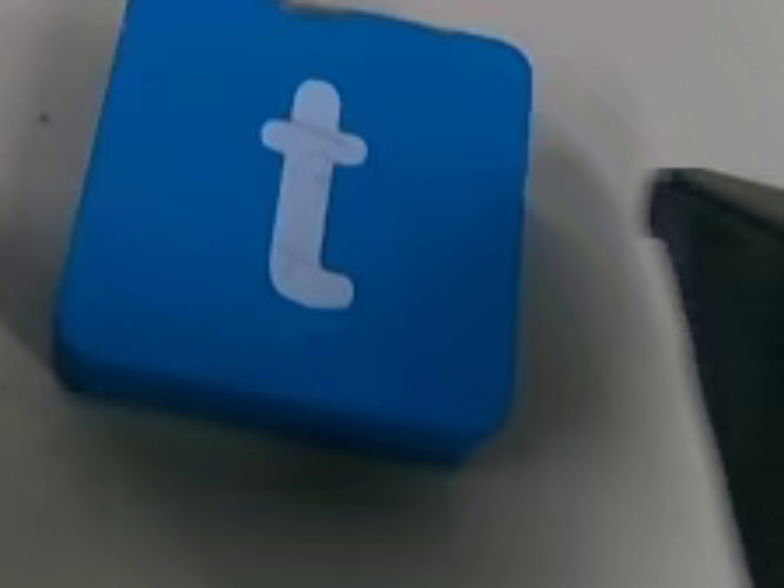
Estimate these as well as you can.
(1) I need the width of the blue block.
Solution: Approximately 30 mm
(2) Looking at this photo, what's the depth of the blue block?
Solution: Approximately 96 mm
